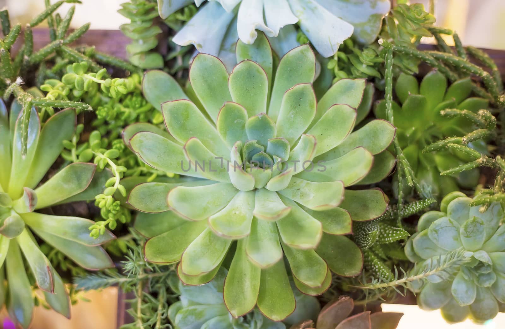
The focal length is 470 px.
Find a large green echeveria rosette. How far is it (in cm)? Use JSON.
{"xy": [266, 179], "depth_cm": 24.8}
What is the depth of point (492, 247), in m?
0.253
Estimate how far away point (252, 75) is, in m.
0.250
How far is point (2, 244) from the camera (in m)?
0.253
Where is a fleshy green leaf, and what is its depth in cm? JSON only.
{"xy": [67, 227], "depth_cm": 25.5}
